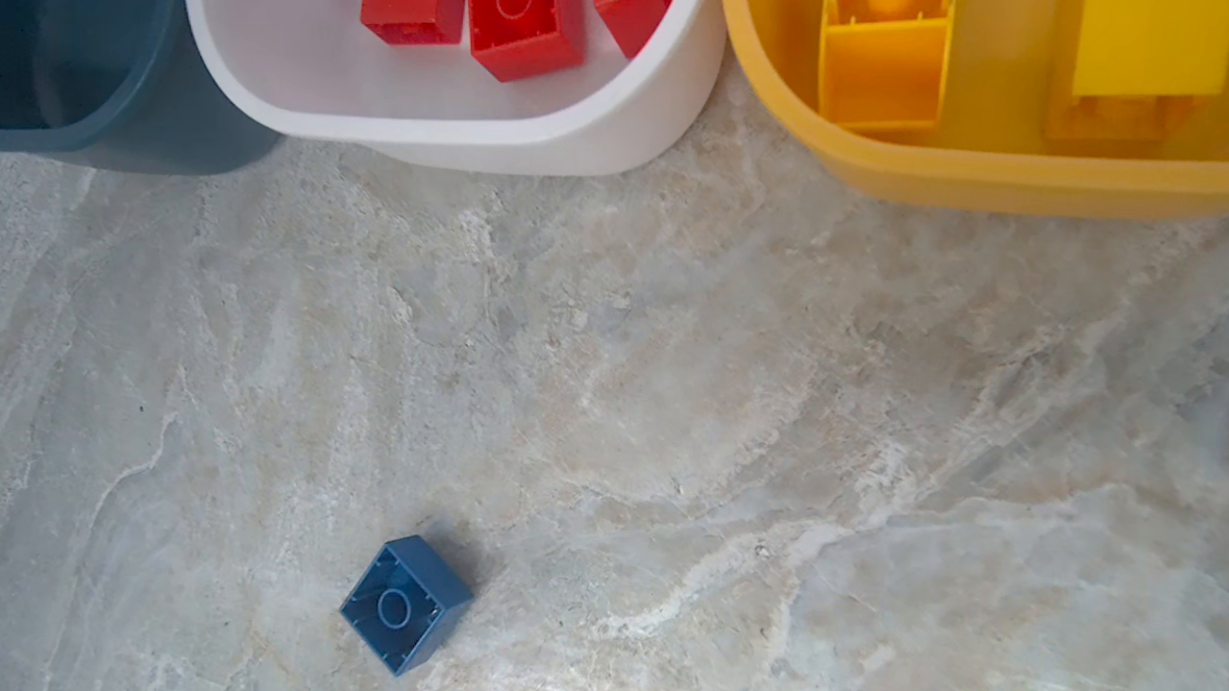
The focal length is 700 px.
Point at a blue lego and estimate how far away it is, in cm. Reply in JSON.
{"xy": [407, 602], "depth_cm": 25.0}
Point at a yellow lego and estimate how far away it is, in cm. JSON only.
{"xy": [1150, 65], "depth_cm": 16.6}
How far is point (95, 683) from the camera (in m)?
0.32
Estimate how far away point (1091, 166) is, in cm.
14.2
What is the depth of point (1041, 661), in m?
0.21
